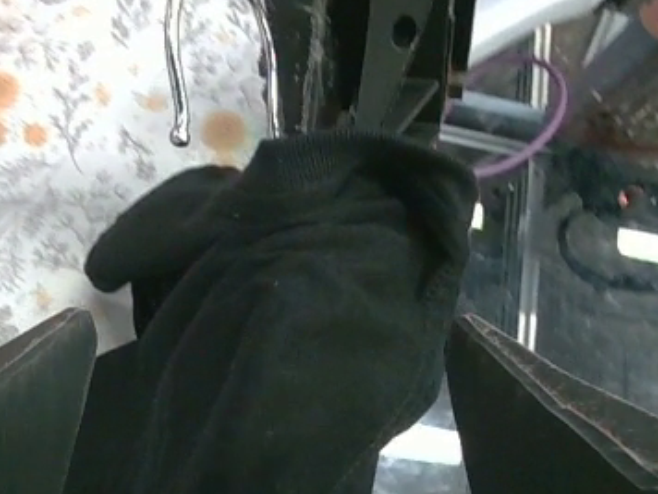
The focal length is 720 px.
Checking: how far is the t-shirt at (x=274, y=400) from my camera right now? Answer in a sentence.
It's about 0.170 m away.
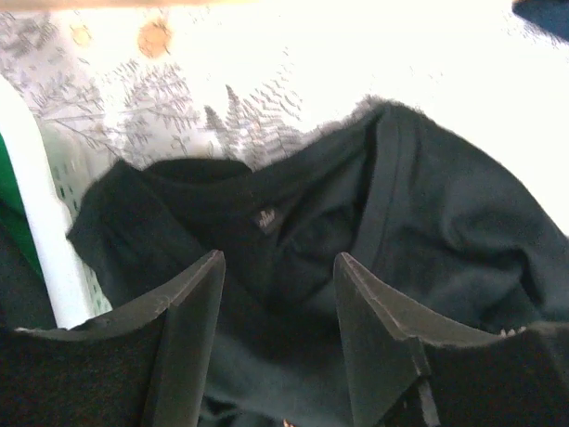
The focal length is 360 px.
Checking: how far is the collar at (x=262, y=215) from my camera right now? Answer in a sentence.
It's about 0.212 m away.
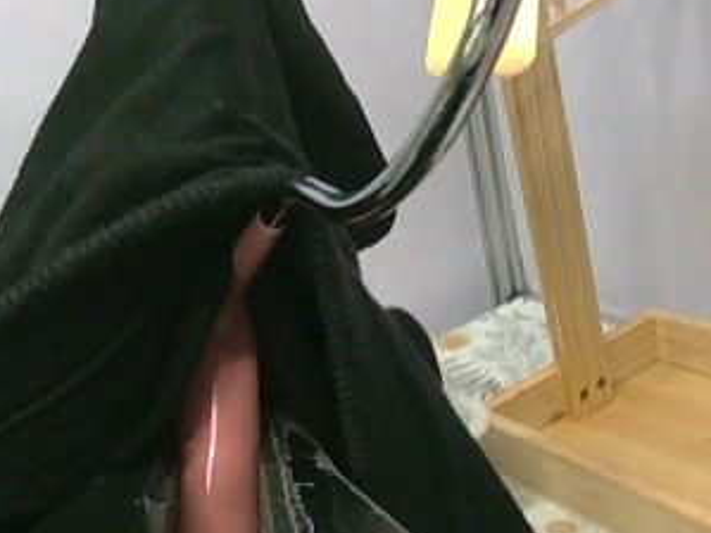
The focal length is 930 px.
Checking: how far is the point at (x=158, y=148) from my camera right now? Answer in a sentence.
It's about 0.132 m away.
